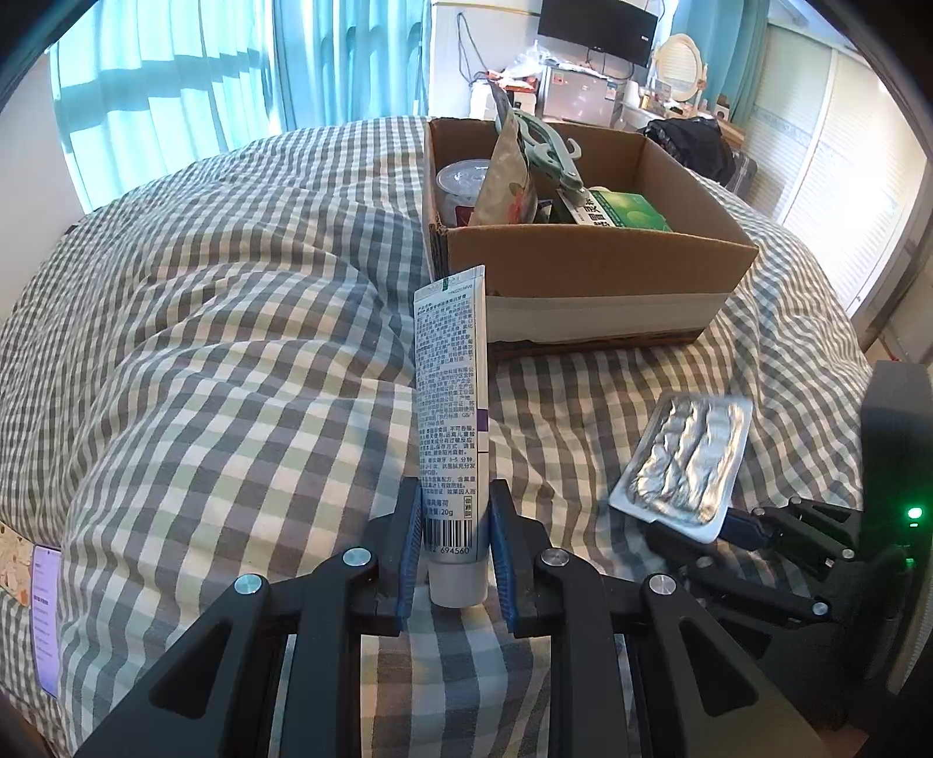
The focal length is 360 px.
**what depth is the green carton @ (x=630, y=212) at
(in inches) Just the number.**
8.3

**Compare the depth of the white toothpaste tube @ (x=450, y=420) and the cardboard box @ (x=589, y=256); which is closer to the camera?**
white toothpaste tube

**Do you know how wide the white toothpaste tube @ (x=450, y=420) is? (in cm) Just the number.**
2.3

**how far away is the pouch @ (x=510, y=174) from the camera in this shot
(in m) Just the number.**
0.181

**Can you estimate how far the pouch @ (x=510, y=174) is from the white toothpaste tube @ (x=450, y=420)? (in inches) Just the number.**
6.3

